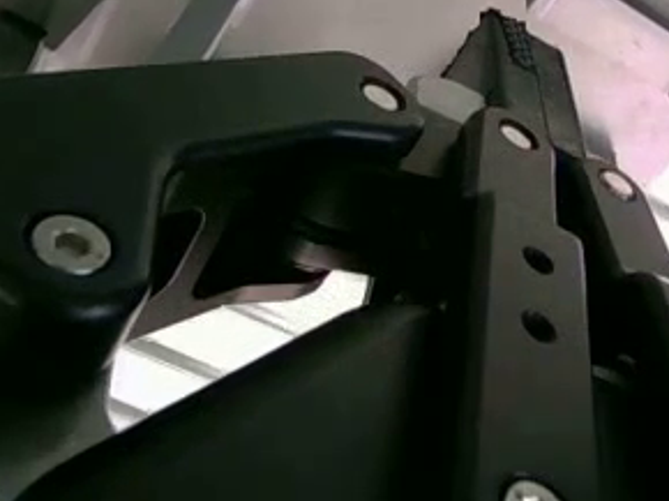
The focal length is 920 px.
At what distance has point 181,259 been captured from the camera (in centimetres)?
10.3

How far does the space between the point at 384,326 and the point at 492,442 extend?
0.021m

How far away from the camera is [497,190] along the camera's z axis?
106 mm

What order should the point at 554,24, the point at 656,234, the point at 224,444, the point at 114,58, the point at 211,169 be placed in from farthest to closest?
the point at 114,58
the point at 554,24
the point at 656,234
the point at 211,169
the point at 224,444

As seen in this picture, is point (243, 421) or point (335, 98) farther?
point (335, 98)

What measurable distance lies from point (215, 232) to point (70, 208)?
2.7 centimetres

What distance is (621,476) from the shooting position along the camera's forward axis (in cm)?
8.5

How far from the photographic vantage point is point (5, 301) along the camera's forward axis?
0.074 m

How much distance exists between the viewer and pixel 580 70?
0.878 feet

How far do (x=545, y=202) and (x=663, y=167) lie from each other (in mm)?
195

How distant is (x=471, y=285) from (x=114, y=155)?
0.119 feet

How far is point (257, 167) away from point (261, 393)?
0.109 feet

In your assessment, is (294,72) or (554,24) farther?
(554,24)

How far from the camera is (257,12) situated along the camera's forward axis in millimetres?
271

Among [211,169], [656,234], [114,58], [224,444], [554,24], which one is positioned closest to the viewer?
[224,444]

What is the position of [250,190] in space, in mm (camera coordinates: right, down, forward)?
(-9, -7, 106)

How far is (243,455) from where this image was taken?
71mm

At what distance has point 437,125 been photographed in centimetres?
12.8

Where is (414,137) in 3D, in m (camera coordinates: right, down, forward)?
(0.010, -0.015, 0.118)

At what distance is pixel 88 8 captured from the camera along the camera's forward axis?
0.880 feet

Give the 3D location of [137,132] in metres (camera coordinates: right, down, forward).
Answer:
(-0.019, -0.012, 0.093)

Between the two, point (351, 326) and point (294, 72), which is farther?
point (294, 72)
